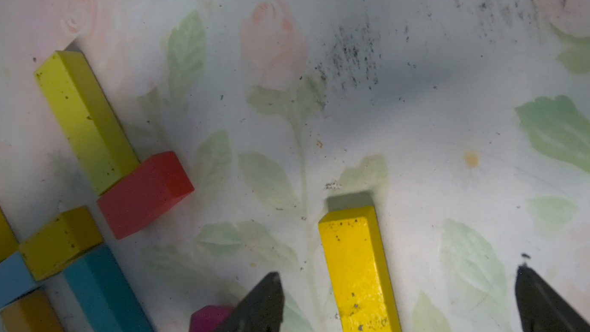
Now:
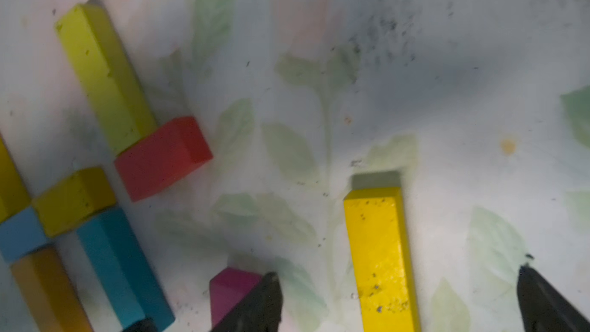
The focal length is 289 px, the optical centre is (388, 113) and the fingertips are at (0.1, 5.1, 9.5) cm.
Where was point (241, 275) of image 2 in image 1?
[218, 309]
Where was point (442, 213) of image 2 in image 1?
[415, 228]
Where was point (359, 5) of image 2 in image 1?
[322, 35]
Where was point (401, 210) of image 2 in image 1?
[375, 228]
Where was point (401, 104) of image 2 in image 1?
[368, 125]
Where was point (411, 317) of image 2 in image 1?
out of view
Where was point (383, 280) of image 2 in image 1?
[361, 298]
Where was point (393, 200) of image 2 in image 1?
[366, 220]
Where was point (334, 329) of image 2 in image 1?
out of view
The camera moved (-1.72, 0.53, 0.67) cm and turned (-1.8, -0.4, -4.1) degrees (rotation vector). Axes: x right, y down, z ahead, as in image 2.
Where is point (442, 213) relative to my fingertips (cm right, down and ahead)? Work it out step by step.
In image 1: (415, 228)
Lens distortion: small
Corrected for the turn = (415, 228) rotated by (1.8, 0.4, 4.1) degrees = (409, 219)
Shift in x = 409 - 442 = -33 px
Pixels from centre = 409 - 388 = 21 px
Depth = (focal length · move right - pixels from centre · move ahead) / shift = (289 · (-1.72) - 21 · 0.67) / (-33) = (-497.08 - 14.07) / (-33) = -511.15 / (-33) = 15.5 cm
Right of the camera ≈ 2.9 cm
Down from the camera ≈ 5.0 cm
Offset = (right, down, depth) - fingertips = (2.9, 5.0, 15.5) - (0.1, 5.1, 9.5) = (2.8, -0.1, 6.0) cm
Would the fingertips close on that exact spot? no
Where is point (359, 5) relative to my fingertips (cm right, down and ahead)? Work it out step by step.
In image 1: (322, 35)
Lens distortion: small
Corrected for the turn = (322, 35) rotated by (1.8, 0.4, 4.1) degrees = (330, 21)
Shift in x = 330 - 359 = -29 px
Pixels from centre = 330 - 388 = -58 px
Depth = (focal length · move right - pixels from centre · move ahead) / shift = (289 · (-1.72) - (-58) · 0.67) / (-29) = (-497.08 - (-38.86)) / (-29) = -458.22 / (-29) = 15.8 cm
Right of the camera ≈ -1.6 cm
Down from the camera ≈ -5.5 cm
Offset = (right, down, depth) - fingertips = (-1.6, -5.5, 15.8) - (0.1, 5.1, 9.5) = (-1.7, -10.6, 6.3) cm
Would the fingertips close on that exact spot? no
